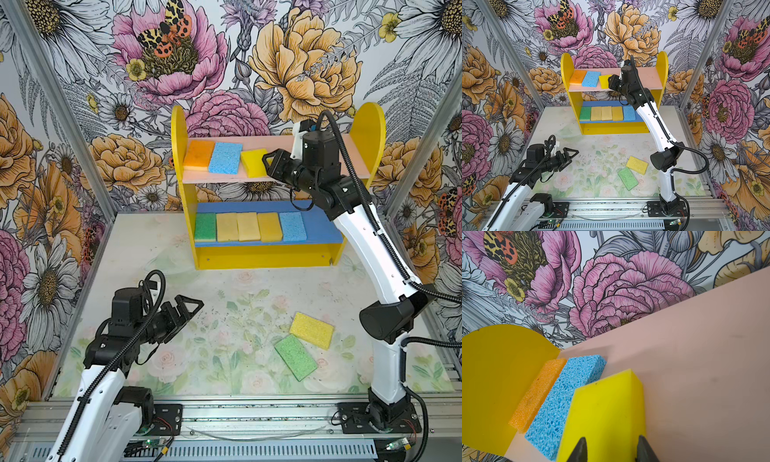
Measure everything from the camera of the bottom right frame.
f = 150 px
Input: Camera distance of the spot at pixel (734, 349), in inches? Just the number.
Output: 4.6
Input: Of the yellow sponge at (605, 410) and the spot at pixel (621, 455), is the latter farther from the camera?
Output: No.
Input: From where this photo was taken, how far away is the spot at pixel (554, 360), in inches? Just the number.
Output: 10.3
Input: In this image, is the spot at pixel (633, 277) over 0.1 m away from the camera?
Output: Yes.
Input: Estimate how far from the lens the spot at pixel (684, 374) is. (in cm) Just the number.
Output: 12.6
